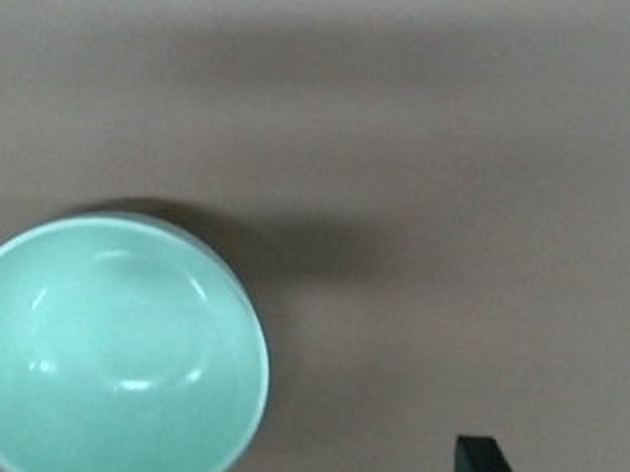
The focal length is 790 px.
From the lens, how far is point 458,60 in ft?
1.107

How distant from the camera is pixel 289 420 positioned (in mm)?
399

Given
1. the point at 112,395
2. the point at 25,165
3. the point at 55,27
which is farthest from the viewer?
the point at 112,395

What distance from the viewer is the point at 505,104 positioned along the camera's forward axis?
1.132ft

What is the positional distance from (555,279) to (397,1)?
15.0cm

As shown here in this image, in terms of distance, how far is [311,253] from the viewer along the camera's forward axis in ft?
1.204

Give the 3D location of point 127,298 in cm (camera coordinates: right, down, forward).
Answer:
(-8.8, 2.8, 36.7)

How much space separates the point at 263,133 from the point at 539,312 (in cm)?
15.6

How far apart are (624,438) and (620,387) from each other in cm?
2.9

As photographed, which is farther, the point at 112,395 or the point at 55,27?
the point at 112,395

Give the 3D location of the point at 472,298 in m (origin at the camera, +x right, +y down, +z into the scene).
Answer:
(0.074, 0.028, 0.377)

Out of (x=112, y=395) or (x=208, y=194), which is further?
(x=112, y=395)

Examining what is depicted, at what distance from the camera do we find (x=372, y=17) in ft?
1.082

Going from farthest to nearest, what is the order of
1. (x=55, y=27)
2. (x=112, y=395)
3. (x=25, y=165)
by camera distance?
(x=112, y=395) > (x=25, y=165) > (x=55, y=27)

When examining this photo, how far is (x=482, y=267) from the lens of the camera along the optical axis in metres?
0.372

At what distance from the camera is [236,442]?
0.338 metres

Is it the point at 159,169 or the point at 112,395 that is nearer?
the point at 159,169

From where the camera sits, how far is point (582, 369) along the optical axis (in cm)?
39.2

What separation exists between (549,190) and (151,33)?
190mm

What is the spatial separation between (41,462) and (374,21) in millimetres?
243

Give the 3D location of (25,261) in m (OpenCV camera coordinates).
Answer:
(-0.126, 0.011, 0.338)

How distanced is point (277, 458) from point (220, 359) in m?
0.069

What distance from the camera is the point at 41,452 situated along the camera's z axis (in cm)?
35.6
